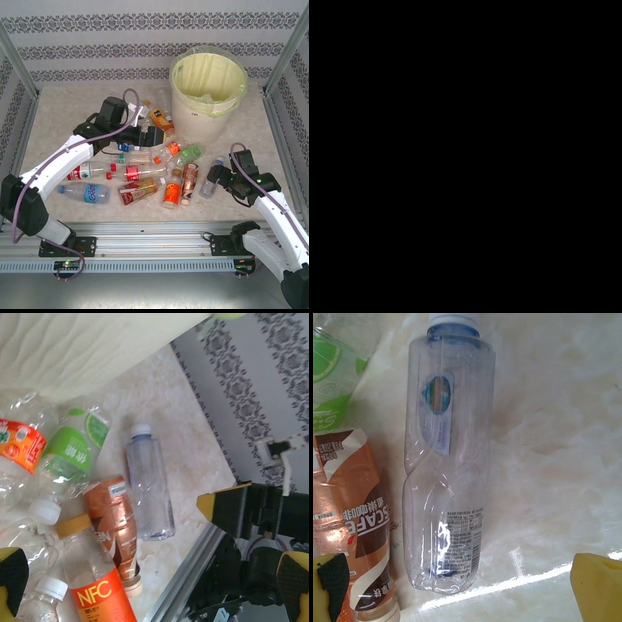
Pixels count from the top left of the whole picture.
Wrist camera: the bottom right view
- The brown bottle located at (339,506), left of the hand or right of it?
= left
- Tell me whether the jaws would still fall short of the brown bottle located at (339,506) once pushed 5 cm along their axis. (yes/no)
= Yes.
